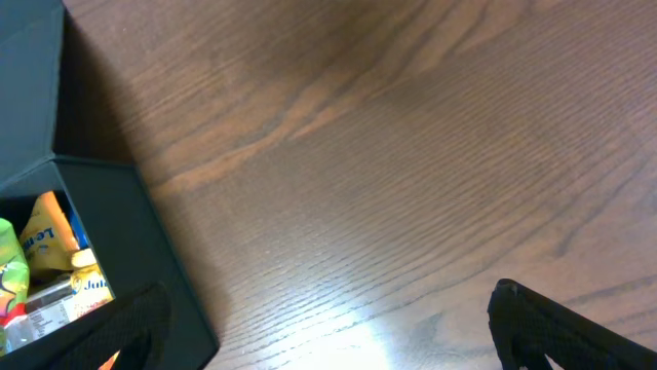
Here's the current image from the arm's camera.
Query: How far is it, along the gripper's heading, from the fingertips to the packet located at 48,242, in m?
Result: Approx. 0.14 m.
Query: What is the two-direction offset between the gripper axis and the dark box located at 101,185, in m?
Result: It's 0.17 m left and 0.03 m down in the gripper's frame.
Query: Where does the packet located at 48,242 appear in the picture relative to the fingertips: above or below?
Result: The packet located at 48,242 appears above the fingertips in the picture.
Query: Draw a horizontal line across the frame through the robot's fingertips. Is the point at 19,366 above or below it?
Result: In the frame, the point at 19,366 is below the robot's fingertips.
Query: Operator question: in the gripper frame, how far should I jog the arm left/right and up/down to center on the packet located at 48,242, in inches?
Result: The sideways and vertical offset from the gripper's axis to the packet located at 48,242 is 8 in left and 3 in down.
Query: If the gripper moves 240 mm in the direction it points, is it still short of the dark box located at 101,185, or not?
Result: No
